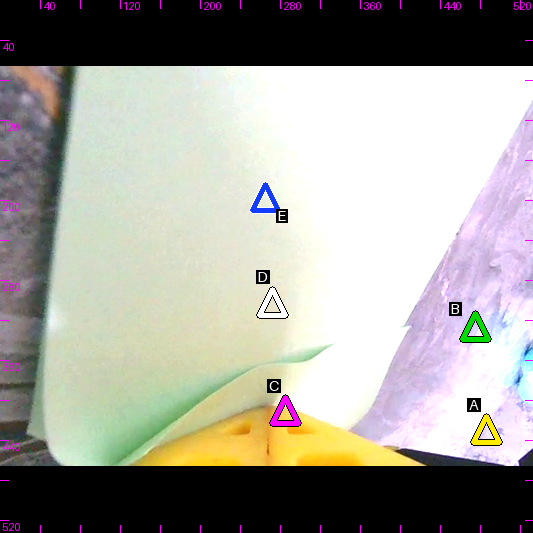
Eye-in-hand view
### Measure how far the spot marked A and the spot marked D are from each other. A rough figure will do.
My estimate is 0.68 m.

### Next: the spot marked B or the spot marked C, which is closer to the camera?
Going with the spot marked C.

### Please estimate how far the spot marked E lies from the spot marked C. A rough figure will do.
Looks like 0.05 m.

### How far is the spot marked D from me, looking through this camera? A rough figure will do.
0.07 m.

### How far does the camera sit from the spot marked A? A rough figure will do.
0.62 m from the camera.

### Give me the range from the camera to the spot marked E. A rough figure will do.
Depth: 0.06 m.

